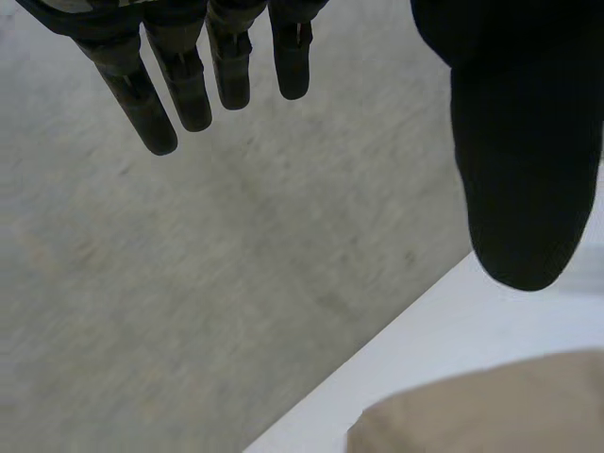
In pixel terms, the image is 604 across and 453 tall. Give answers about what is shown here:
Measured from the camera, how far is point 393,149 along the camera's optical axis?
746mm

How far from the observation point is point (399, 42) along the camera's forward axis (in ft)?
2.562

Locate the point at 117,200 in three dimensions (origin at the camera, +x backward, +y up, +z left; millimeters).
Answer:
(-600, 47, 302)

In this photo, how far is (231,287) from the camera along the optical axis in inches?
24.89

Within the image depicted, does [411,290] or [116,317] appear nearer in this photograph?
[116,317]

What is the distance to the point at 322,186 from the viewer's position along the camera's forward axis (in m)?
0.697

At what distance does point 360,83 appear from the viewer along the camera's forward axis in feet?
2.443

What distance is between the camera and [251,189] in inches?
26.01

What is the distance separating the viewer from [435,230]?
75.0 cm

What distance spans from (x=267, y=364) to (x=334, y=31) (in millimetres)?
652

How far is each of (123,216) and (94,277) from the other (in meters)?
0.105

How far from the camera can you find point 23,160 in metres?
0.570

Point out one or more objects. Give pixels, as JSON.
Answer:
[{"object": "shorts", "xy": [491, 411]}]

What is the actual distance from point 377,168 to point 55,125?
0.566 meters

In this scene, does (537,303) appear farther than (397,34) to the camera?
No

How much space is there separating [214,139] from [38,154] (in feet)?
0.900

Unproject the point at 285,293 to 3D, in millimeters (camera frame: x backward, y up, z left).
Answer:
(-656, -114, 31)
